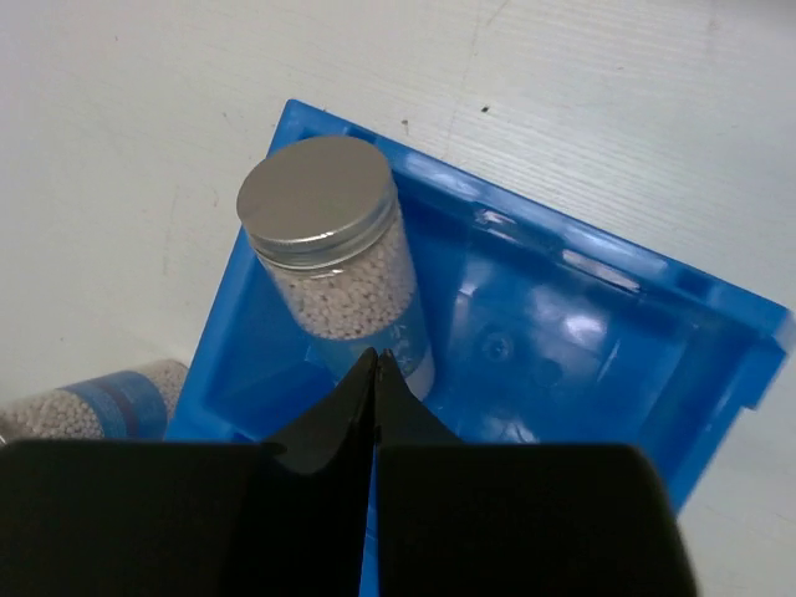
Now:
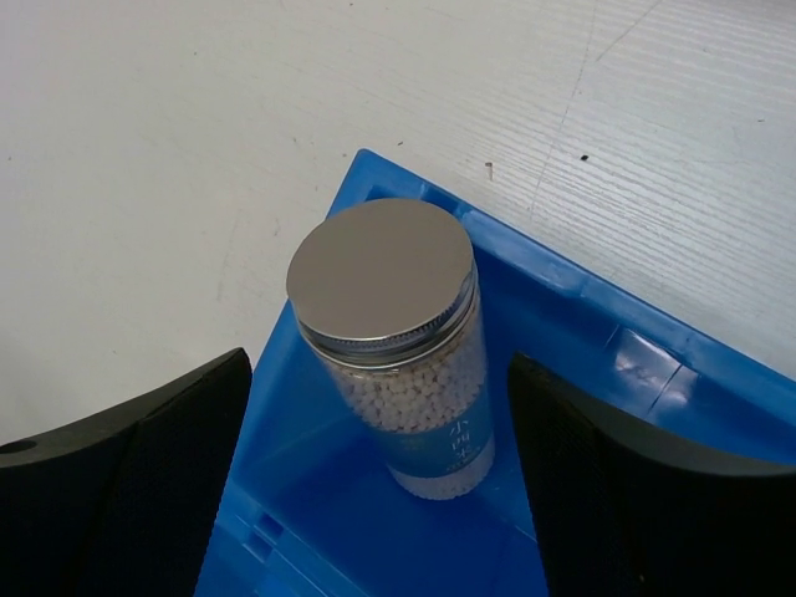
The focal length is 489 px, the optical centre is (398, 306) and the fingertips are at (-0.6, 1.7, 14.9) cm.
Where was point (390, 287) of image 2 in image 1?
[324, 200]
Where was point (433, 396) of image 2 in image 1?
[370, 296]
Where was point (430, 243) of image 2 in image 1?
[355, 165]
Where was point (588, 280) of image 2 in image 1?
[485, 188]
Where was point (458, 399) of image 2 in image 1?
[392, 302]
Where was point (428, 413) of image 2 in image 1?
[368, 314]
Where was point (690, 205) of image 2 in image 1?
[574, 143]
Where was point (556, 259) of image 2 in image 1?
[461, 176]
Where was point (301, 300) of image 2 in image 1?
[252, 216]
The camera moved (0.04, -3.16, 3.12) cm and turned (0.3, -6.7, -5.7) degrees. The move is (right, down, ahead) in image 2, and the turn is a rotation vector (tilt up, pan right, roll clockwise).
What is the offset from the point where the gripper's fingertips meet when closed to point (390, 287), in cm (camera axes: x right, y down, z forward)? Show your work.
Match in image 1: (324, 200)
Lens distortion: small
With the camera's turn undone = (324, 200) rotated by (-0.3, 6.7, 5.7) degrees = (392, 200)
Parallax in y = 200 - 287 = -87 px
Pixels from centre = 200 - 306 = -106 px
Depth = (focal length * move down - pixels from centre * move ahead) / parallax = (489 * (-3.16) - (-106) * 3.12) / (-87) = (-1545.24 - (-330.72)) / (-87) = -1214.52 / (-87) = 14.0 cm
Right of the camera = (x - centre x) * depth / focal length = (390 - 398) * 14.0 / 489 = -0.2 cm
Down from the camera = (y - centre y) * depth / focal length = (287 - 306) * 14.0 / 489 = -0.5 cm
From the fingertips = (right, down, depth) - fingertips = (-0.2, -0.5, 14.0) - (-0.6, 1.7, 14.9) = (0.4, -2.2, -0.9) cm
Would the fingertips close on that exact spot? no
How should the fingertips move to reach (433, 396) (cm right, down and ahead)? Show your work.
Match in image 1: (370, 296)
Lens distortion: small
With the camera's turn undone = (370, 296) rotated by (-0.3, 6.7, 5.7) degrees = (428, 299)
Parallax in y = 299 - 396 = -97 px
Pixels from centre = 299 - 306 = -7 px
Depth = (focal length * move down - pixels from centre * move ahead) / parallax = (489 * (-3.16) - (-7) * 3.12) / (-97) = (-1545.24 - (-21.84)) / (-97) = -1523.4 / (-97) = 15.7 cm
Right of the camera = (x - centre x) * depth / focal length = (433 - 398) * 15.7 / 489 = 1.1 cm
Down from the camera = (y - centre y) * depth / focal length = (396 - 306) * 15.7 / 489 = 2.9 cm
From the fingertips = (right, down, depth) - fingertips = (1.1, 2.9, 15.7) - (-0.6, 1.7, 14.9) = (1.7, 1.2, 0.8) cm
Would the fingertips close on that exact spot? maybe
